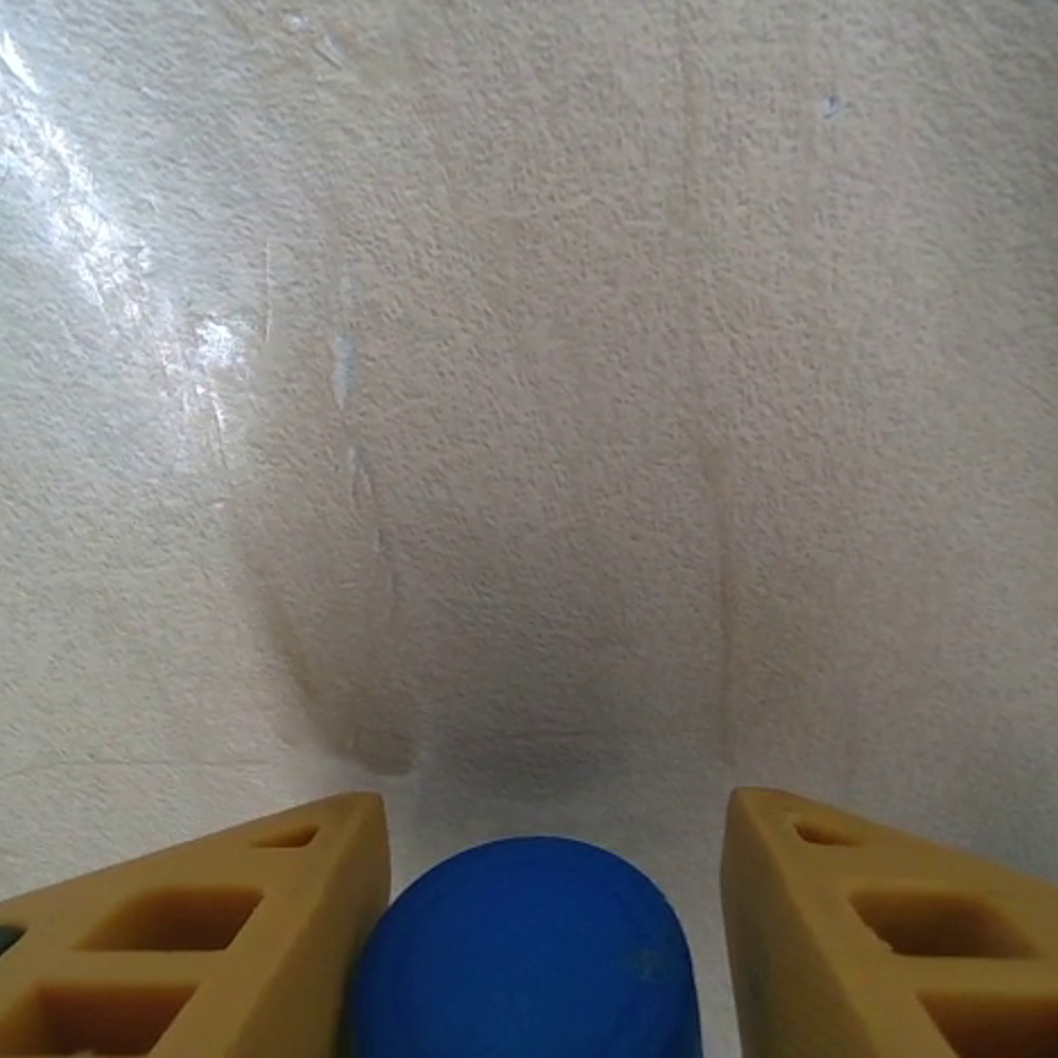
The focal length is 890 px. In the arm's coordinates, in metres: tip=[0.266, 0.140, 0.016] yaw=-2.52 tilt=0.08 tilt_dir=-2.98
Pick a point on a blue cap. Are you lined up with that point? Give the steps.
Blue cap: pixel (523, 952)
Going straight down, the gripper lands at: (553, 786)
Gap right in the picture ≈ -0.004 m
Gap up in the picture ≈ 0.007 m (measured parallel to the ground, though from here the point appears below the landing spot)
Picture right, in the arm's axes = (cos(yaw), sin(yaw)) = (cos(-2.52), sin(-2.52)) = (-0.813, -0.582)
Picture up, in the arm's axes = (-sin(yaw), cos(yaw)) = (0.582, -0.813)
Move = gap right × picture right + gap up × picture up = -0.004 × (-0.813, -0.582) + 0.007 × (0.582, -0.813) = (0.007, -0.003) m
New position = tip + move = (0.266, 0.140) + (0.007, -0.003) = (0.273, 0.137) m
Distance to move = √(0.007² + (-0.003)²) = 0.008 m
Lined up (within 0.02 m)? 0.008 < 0.02, so yes
